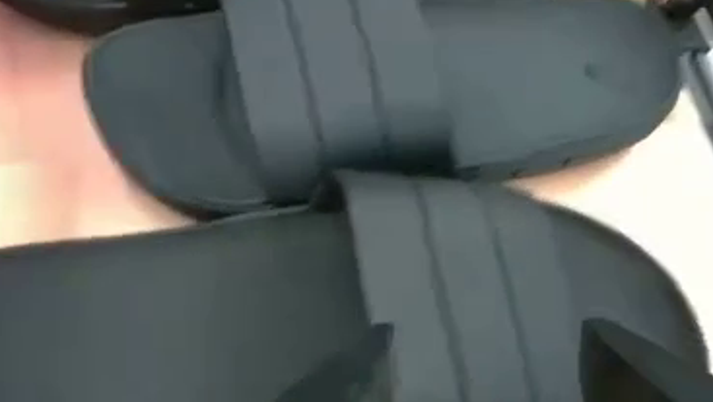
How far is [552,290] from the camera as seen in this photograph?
0.650ft

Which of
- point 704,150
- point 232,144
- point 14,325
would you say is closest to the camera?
point 14,325

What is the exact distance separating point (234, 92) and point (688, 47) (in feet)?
0.728

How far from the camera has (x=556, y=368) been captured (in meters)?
0.186

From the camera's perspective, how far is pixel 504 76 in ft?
0.871

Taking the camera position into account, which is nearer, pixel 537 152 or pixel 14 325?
pixel 14 325

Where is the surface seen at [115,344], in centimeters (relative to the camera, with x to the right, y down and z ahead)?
(-7.5, 4.6, 20.7)

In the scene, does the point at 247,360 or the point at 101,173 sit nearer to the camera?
the point at 247,360

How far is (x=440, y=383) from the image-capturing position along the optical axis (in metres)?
0.170

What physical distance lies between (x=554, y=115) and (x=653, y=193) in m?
0.066

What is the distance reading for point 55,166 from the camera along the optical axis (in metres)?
0.265

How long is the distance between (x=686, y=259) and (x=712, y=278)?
14mm

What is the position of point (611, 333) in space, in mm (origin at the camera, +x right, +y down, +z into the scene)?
(40, 20, 93)

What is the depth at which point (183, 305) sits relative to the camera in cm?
21.5

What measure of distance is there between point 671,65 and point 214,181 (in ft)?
0.651

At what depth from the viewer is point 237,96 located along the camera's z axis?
0.250 m

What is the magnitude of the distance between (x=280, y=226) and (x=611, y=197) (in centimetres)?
14.9

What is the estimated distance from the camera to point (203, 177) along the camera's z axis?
0.786 ft

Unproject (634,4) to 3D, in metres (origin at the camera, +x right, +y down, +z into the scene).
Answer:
(0.128, -0.090, 0.280)

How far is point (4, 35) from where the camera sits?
0.292 meters

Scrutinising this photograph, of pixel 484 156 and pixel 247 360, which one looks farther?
pixel 484 156

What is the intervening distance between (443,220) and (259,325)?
7.1cm

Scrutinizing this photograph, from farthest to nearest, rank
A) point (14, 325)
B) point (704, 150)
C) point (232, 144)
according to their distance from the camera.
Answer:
point (704, 150) → point (232, 144) → point (14, 325)
